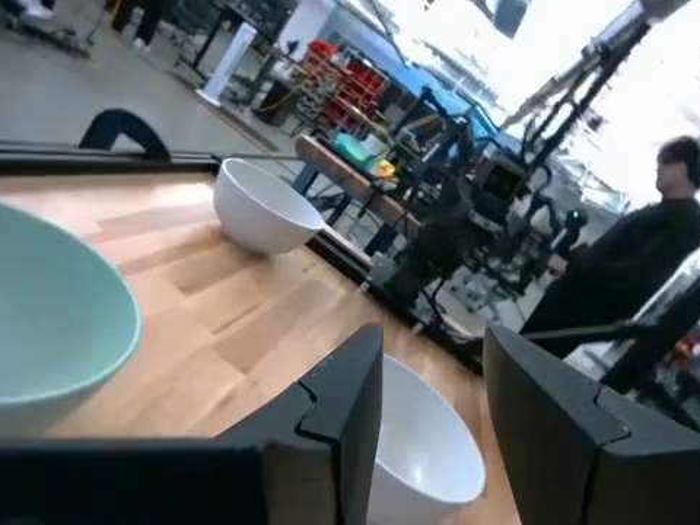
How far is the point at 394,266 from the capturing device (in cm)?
80.1

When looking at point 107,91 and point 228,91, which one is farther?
point 228,91

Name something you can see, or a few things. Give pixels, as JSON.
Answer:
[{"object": "person", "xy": [642, 255]}]

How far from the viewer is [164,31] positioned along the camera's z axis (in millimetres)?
5411

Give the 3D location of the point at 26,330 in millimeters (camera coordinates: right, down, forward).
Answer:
(-185, 39, 290)

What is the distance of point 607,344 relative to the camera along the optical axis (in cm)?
70.6

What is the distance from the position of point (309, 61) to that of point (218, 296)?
5323 millimetres

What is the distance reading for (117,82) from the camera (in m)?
4.09

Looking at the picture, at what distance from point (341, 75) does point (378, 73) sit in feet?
1.38

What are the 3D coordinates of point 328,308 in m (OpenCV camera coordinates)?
(-0.026, 0.060, 0.624)

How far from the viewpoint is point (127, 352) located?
0.785 feet

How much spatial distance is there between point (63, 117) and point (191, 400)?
10.462 feet

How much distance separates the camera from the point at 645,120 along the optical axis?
3841 millimetres

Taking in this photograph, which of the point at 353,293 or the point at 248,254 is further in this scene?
the point at 353,293

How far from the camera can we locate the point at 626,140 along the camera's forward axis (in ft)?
12.86

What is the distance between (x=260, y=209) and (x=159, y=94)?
4564 millimetres

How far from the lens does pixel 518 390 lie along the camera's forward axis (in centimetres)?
8.2

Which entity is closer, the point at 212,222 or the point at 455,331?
the point at 212,222
